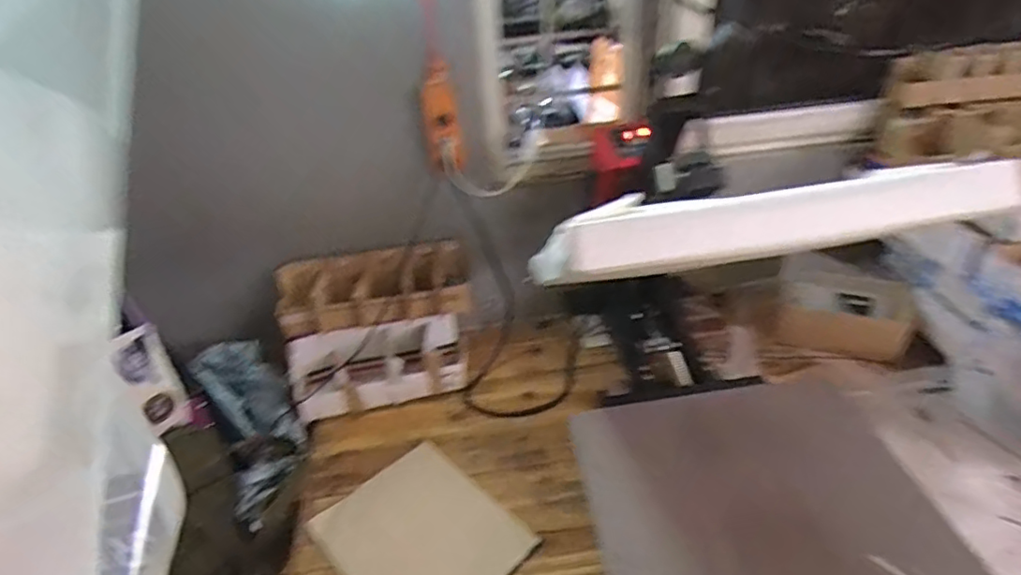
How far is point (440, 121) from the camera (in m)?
1.01
